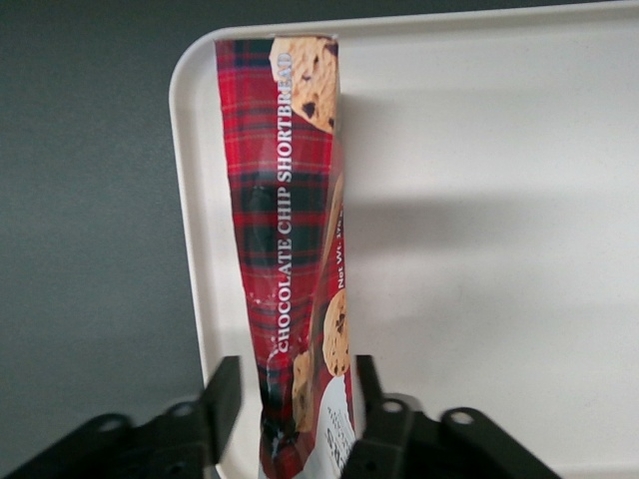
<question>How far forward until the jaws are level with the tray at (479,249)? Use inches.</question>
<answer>1.4 in along the approach axis.</answer>
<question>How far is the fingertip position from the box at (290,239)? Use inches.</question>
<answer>approx 3.2 in</answer>
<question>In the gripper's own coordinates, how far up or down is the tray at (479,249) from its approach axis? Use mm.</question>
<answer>It's 44 mm up in the gripper's frame.</answer>
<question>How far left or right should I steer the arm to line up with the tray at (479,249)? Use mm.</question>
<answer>For the tray at (479,249): 91 mm right.</answer>
